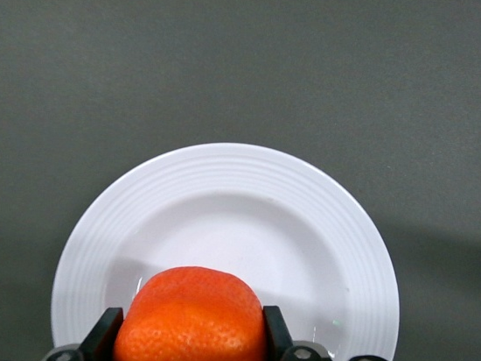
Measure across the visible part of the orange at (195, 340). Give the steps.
Actual size ~ 6.0 cm
Edge pixels: (115, 340), (265, 340)
Size in the image = 265 - 115 = 150 px
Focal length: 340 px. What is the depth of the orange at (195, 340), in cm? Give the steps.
Distance = focal length * actual size / size in the image = 340 * 6.0 / 150 = 13.6 cm
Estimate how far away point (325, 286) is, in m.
0.230
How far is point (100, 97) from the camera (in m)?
0.240
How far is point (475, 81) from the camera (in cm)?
23.7
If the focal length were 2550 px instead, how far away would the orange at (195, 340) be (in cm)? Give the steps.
Distance = focal length * actual size / size in the image = 2550 * 6.0 / 150 = 102.0 cm
